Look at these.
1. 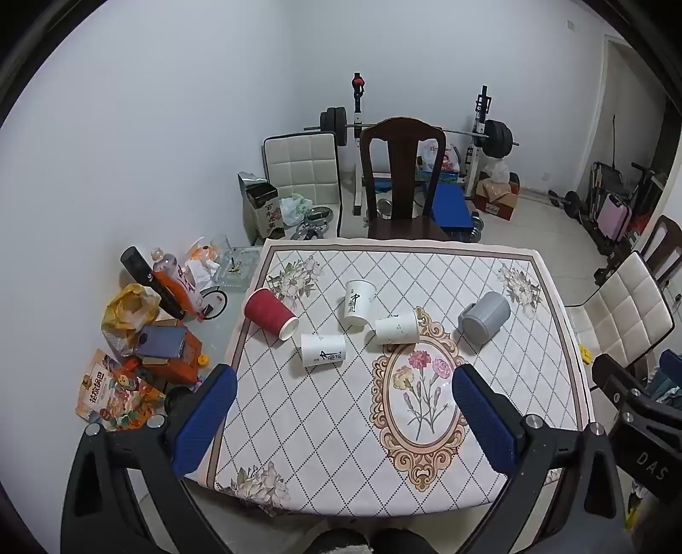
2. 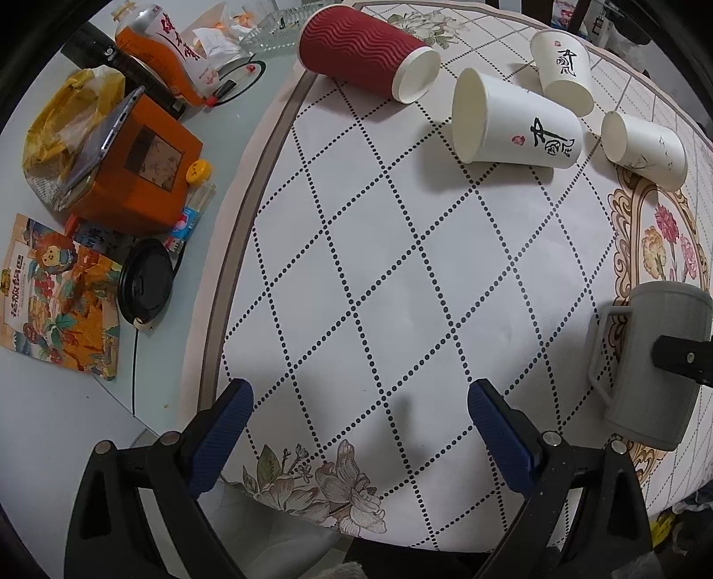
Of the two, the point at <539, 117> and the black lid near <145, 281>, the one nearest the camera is the point at <539, 117>.
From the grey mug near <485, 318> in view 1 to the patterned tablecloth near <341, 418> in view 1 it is 34.9 cm.
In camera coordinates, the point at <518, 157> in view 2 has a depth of 13.9 cm.
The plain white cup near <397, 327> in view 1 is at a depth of 50.4 cm.
